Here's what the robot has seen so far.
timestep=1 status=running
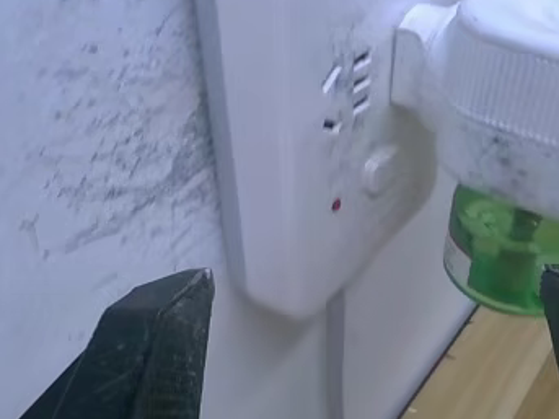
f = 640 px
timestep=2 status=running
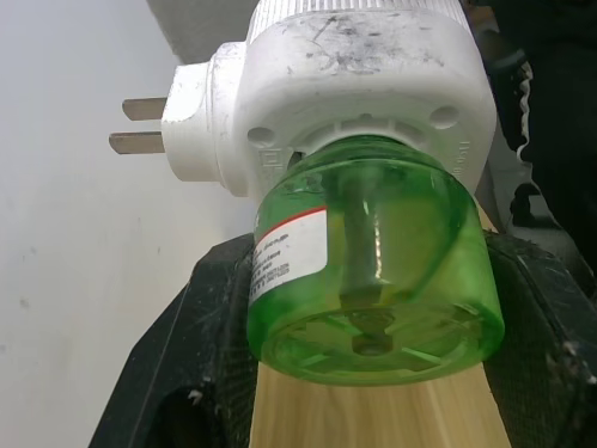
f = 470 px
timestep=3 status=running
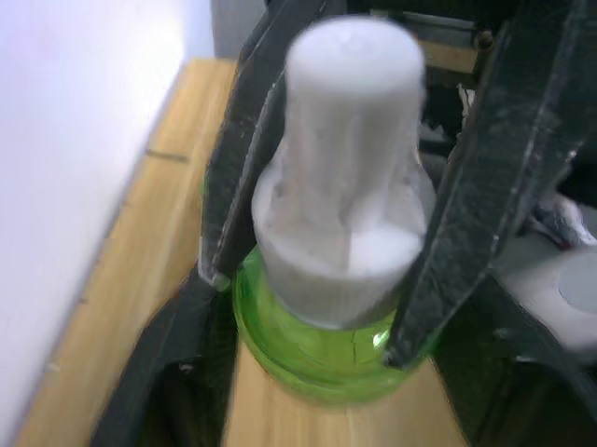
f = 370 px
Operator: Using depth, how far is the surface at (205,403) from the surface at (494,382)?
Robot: Just about 2.0in.
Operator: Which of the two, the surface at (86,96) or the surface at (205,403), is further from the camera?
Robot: The surface at (86,96), it's more distant.
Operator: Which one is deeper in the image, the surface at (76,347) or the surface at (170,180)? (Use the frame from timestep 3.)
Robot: My answer is the surface at (170,180).
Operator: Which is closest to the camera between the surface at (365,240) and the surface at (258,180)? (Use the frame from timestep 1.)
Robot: The surface at (258,180) is nearer.
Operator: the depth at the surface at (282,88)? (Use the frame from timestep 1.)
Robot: 5.5in.
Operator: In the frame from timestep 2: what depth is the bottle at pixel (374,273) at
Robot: I'd say 2.5in.
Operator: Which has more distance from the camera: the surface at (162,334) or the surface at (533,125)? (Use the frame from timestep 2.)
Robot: I think the surface at (533,125).
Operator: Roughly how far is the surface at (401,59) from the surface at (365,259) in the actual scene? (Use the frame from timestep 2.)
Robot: About 1.6in.
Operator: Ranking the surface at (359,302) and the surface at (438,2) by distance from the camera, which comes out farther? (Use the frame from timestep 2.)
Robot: The surface at (438,2) lies farther out.
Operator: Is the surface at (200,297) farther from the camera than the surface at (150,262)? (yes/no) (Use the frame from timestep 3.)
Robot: no
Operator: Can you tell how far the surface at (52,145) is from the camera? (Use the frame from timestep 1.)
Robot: The camera is 5.0in from the surface at (52,145).
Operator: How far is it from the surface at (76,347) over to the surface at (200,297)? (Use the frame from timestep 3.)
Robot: Close to 9.8in.
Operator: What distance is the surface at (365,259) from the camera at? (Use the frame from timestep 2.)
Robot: It's about 2.5in away.
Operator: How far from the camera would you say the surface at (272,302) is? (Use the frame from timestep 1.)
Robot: Around 6.9in.
